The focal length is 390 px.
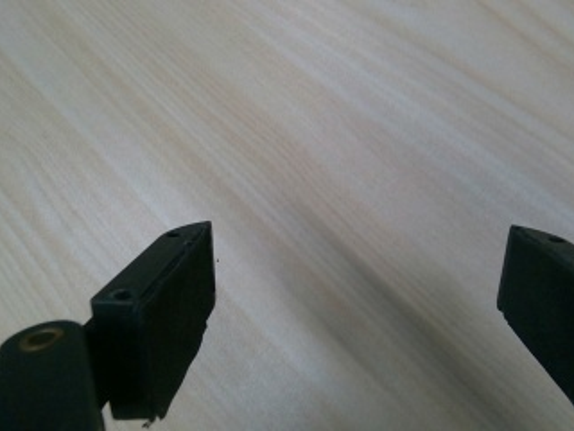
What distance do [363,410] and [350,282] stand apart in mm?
41

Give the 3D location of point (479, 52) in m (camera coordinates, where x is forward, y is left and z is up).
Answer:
(0.137, -0.071, 0.059)

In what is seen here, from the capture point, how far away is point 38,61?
0.180m

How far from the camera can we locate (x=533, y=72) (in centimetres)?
13.1

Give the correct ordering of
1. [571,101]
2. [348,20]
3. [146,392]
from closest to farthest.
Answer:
[146,392]
[571,101]
[348,20]

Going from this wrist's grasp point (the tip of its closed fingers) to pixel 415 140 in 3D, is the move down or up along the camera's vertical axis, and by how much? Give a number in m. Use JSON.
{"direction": "up", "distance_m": 0.033}

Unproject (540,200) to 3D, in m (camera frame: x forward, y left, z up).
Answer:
(0.123, -0.085, 0.005)

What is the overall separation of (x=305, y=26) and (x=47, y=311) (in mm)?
150

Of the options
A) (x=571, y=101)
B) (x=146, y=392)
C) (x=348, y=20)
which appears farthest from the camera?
(x=348, y=20)

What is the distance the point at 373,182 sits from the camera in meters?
0.137

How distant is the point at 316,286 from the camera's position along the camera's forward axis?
5.33 inches

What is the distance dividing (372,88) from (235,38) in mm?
60

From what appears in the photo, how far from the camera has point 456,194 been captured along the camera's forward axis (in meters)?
0.130

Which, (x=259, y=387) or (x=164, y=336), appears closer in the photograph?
(x=164, y=336)

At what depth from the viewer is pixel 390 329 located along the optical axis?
127 millimetres

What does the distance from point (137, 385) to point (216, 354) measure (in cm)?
7.4

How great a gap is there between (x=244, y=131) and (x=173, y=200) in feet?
0.125

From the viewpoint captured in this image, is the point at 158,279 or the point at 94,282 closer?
the point at 158,279

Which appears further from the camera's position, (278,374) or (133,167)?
(133,167)

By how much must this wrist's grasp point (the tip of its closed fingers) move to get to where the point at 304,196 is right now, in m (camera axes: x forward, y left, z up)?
(0.031, 0.012, 0.013)

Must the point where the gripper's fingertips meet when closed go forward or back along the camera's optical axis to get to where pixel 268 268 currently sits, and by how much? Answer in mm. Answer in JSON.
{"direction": "forward", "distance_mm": 29}

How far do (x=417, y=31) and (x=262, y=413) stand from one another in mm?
148

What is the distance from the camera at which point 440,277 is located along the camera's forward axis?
0.415ft

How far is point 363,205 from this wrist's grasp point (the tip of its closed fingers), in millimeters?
29

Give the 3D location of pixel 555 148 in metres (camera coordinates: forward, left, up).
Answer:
(0.125, -0.091, 0.023)

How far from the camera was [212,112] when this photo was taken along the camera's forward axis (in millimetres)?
157

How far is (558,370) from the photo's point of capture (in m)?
0.072
